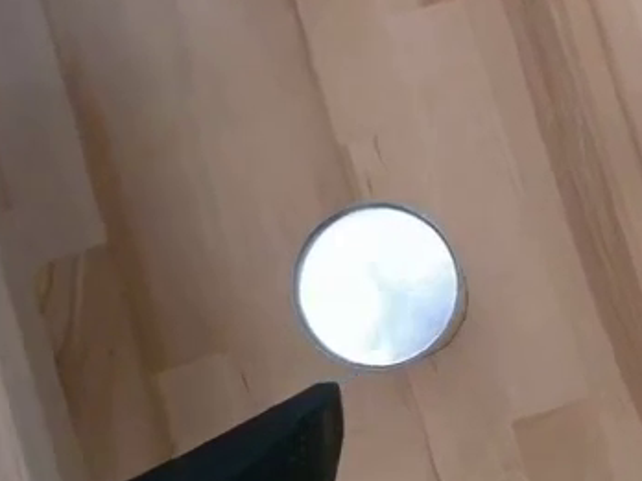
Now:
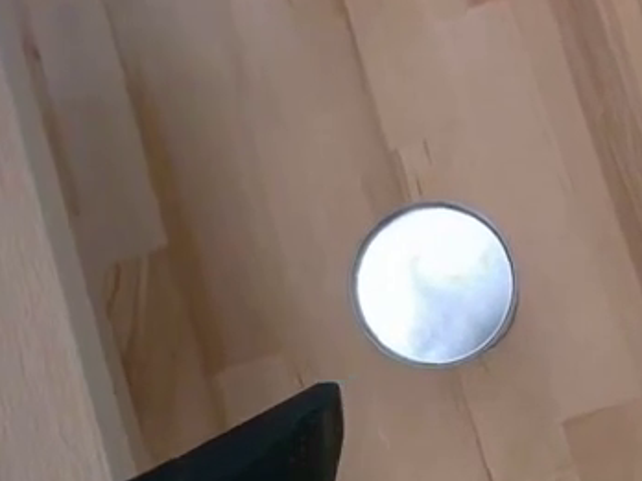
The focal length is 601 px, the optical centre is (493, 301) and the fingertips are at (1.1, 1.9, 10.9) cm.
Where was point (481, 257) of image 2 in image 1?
[426, 259]
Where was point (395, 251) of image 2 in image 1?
[339, 251]
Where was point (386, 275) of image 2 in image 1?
[330, 276]
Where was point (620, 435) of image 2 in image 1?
[570, 436]
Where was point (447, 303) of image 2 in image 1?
[393, 304]
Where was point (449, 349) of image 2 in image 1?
[395, 350]
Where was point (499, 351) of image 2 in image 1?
[448, 351]
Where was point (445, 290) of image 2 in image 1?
[391, 291]
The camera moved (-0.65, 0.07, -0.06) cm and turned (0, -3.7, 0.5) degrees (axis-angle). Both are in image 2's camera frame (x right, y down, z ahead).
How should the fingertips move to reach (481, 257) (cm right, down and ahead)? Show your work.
In image 1: (426, 259)
Lens distortion: small
Corrected for the turn = (426, 259) rotated by (0, 3.7, -0.5) degrees = (465, 260)
Parallax in x = 465 − 481 = -16 px
Pixels from centre = 465 − 493 = -28 px
Depth = (focal length × move right − pixels from centre × move ahead) / parallax = (601 × (-0.65) − (-28) × (-0.06)) / (-16) = (-390.65 − 1.68) / (-16) = -392.33 / (-16) = 24.5 cm
Right of the camera = (x − centre x) × depth / focal length = (481 − 493) × 24.5 / 601 = -0.5 cm
Down from the camera = (y − centre y) × depth / focal length = (257 − 301) × 24.5 / 601 = -1.8 cm
From the fingertips = (right, down, depth) − fingertips = (-0.5, -1.8, 24.5) − (1.1, 1.9, 10.9) = (-1.6, -3.7, 13.6) cm
Between the fingers? no
